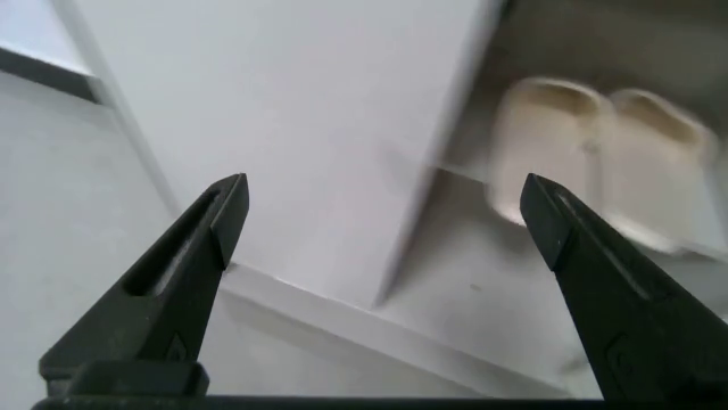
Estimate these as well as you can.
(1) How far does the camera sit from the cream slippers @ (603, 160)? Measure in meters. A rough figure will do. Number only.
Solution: 0.34
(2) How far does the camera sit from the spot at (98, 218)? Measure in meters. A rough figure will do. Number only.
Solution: 0.69
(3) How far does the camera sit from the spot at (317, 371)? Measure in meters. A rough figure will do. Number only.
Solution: 0.58
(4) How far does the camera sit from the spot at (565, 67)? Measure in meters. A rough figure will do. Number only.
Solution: 0.44
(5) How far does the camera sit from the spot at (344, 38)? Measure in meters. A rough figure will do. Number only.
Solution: 0.21
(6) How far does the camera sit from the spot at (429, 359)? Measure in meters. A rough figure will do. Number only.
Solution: 0.60
